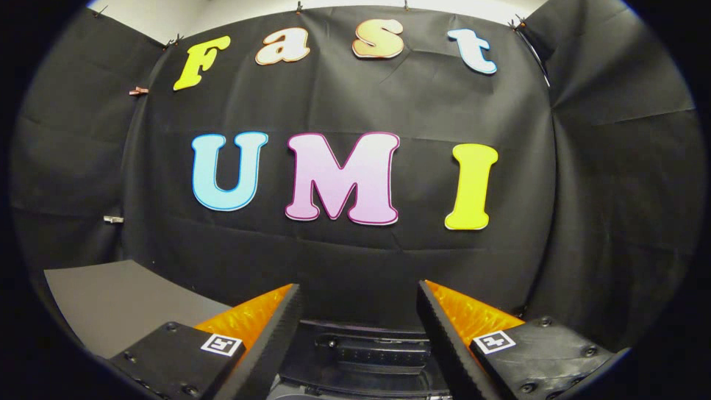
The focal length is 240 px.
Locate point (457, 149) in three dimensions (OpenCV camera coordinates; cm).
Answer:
(33.1, -18.5, 71.6)

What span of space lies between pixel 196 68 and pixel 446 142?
1.133 meters

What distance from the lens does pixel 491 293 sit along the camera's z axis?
2.348 ft

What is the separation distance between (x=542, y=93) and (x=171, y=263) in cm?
179.1

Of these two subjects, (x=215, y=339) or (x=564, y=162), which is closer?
(x=215, y=339)

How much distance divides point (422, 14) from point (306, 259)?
1.228 m

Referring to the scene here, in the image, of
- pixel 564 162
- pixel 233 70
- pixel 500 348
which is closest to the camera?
pixel 500 348

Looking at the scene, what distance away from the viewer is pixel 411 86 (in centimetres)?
72.3

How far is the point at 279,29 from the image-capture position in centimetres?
74.9

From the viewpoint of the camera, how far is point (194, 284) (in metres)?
0.784

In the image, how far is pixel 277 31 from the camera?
2.459 ft

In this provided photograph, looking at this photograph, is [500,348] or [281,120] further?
[281,120]

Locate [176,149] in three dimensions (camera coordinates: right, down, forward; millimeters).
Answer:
(-741, -225, 774)

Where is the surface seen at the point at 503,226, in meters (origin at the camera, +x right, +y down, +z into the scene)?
(0.505, 0.110, 0.714)

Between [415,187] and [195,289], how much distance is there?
3.247 ft

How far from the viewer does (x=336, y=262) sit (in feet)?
2.463

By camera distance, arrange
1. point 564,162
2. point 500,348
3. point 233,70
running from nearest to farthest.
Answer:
point 500,348
point 564,162
point 233,70

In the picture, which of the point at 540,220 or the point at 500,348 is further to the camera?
the point at 540,220

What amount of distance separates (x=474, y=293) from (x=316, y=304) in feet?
1.818

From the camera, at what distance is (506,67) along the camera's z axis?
2.255 ft

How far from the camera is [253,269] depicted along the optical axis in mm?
767

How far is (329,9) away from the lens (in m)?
0.734

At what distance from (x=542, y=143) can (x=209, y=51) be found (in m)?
1.510
